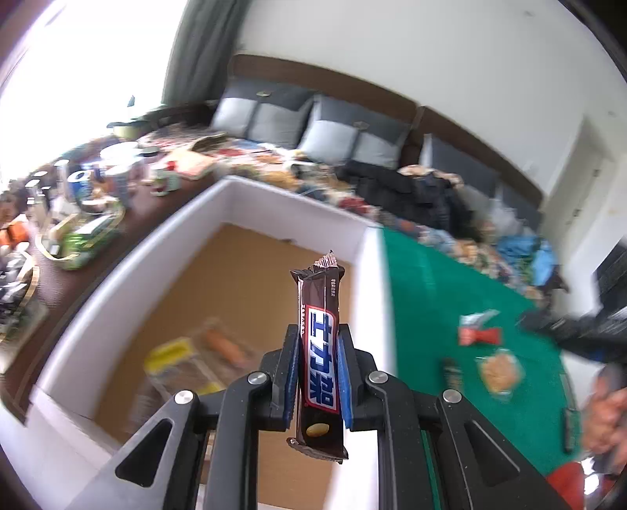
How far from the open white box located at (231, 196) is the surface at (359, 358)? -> They're about 0.440m apart.
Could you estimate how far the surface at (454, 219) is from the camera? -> Maybe 1.031m.
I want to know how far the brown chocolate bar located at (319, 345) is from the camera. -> It's roughly 0.102m from the lens.
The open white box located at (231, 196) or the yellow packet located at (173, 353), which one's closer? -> The nearer one is the yellow packet.
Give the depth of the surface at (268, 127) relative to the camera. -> Around 1.190m.
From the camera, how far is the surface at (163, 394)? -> Depth: 0.204m.
